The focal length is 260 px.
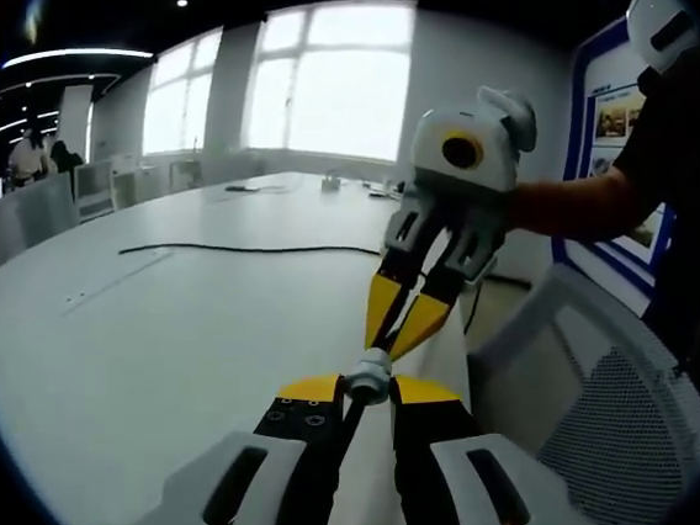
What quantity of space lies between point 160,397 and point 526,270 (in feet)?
9.740

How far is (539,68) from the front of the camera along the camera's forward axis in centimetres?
144.5

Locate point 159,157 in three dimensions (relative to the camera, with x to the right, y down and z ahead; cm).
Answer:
(-301.5, -161.9, 304.3)

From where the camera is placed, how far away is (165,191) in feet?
9.193

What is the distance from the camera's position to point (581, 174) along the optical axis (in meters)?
1.368

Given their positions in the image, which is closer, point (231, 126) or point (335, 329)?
point (335, 329)

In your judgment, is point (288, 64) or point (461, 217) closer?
point (461, 217)

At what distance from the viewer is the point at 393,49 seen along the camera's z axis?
1878 mm

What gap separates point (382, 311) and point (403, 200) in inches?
3.46

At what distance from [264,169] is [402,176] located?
1530mm

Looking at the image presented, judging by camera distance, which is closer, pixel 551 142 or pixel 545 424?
pixel 545 424

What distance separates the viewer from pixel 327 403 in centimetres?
8.6

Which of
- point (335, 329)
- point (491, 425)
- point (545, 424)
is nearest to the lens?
point (545, 424)

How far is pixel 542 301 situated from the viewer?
9.11 inches

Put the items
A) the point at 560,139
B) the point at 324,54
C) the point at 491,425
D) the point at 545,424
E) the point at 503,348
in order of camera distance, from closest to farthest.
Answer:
the point at 545,424, the point at 491,425, the point at 503,348, the point at 560,139, the point at 324,54

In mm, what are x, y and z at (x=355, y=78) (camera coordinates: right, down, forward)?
(26, -1802, 2100)

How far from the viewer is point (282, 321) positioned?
33.4 centimetres

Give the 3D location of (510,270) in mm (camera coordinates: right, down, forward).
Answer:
(1693, 90, 2387)

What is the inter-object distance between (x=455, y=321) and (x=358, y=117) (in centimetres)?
240.6

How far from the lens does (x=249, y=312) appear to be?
1.110 feet

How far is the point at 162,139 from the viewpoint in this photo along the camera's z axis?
297.4cm

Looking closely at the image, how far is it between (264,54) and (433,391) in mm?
3404

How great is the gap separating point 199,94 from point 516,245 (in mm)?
4329
